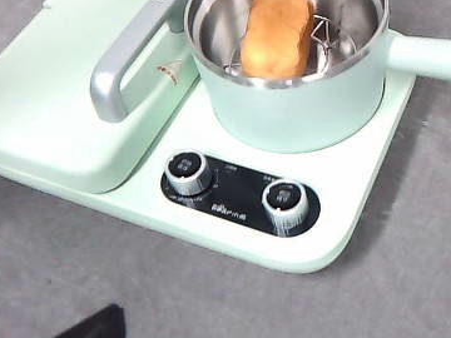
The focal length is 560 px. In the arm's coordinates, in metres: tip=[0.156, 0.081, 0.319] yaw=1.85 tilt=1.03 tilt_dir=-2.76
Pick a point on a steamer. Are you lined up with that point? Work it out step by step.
Steamer: at (290, 75)
Where the gripper would land if it went straight down: below the image
Error right in the image ≈ -0.038 m
Error up in the image ≈ 0.274 m
Image right, in the arm's axes = (cos(yaw), sin(yaw)) = (cos(1.85), sin(1.85)) = (-0.276, 0.961)
Image up, in the arm's axes = (-sin(yaw), cos(yaw)) = (-0.961, -0.276)
Move = error right × image right + error up × image up = -0.038 × (-0.276, 0.961) + 0.274 × (-0.961, -0.276) = (-0.253, -0.112) m
Goal = tip + move = (0.156, 0.081) + (-0.253, -0.112) = (-0.097, -0.031) m
Length of the move = √((-0.253)² + (-0.112)²) = 0.277 m
Lined up (within 0.02 m)? 0.277 ≥ 0.02, so no
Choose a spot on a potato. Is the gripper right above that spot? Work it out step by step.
Potato: at (277, 30)
Where the gripper would land if it went straight down: below the image
Error right in the image ≈ -0.044 m
Error up in the image ≈ 0.298 m
Image right, in the arm's axes = (cos(yaw), sin(yaw)) = (cos(1.85), sin(1.85)) = (-0.276, 0.961)
Image up, in the arm's axes = (-sin(yaw), cos(yaw)) = (-0.961, -0.276)
Move = error right × image right + error up × image up = -0.044 × (-0.276, 0.961) + 0.298 × (-0.961, -0.276) = (-0.274, -0.125) m
Goal = tip + move = (0.156, 0.081) + (-0.274, -0.125) = (-0.118, -0.044) m
Length of the move = √((-0.274)² + (-0.125)²) = 0.301 m
Lined up (within 0.02 m)? 0.301 ≥ 0.02, so no
